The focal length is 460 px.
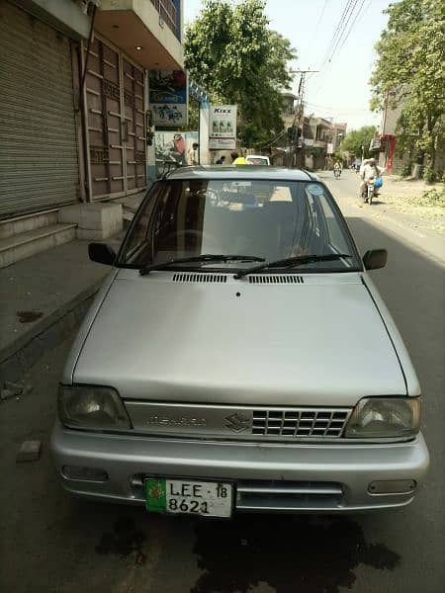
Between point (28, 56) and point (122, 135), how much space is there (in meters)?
5.27

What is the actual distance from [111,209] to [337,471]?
7815 millimetres

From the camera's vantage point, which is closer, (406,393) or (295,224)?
(406,393)

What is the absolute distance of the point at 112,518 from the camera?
226cm

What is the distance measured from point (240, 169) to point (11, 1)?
18.6 ft

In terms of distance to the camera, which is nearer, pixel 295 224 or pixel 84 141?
pixel 295 224

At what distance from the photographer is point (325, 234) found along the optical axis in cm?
294

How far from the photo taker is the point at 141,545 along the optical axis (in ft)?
6.91

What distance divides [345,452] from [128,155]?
12949 mm

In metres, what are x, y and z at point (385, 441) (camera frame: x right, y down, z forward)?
(0.67, 0.60, 1.88)

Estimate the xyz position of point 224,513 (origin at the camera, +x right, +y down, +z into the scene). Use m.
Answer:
(0.01, 0.88, 1.84)

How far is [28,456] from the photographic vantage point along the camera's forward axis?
2.70 meters

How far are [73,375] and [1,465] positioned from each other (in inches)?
46.6

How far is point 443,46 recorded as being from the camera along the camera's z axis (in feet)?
55.2

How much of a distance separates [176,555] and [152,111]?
1628cm

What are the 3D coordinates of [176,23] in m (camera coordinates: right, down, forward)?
(-1.51, -8.98, 14.96)

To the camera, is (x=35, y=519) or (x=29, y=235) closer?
(x=35, y=519)

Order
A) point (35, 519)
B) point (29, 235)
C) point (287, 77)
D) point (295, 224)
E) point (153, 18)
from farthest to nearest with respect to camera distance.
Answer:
point (287, 77) > point (153, 18) > point (29, 235) > point (295, 224) > point (35, 519)

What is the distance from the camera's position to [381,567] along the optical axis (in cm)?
202

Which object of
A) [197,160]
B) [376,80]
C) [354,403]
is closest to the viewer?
[354,403]

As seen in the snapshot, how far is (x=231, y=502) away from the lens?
1.81m

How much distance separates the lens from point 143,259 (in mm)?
2771

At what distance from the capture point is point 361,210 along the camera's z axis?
52.0ft
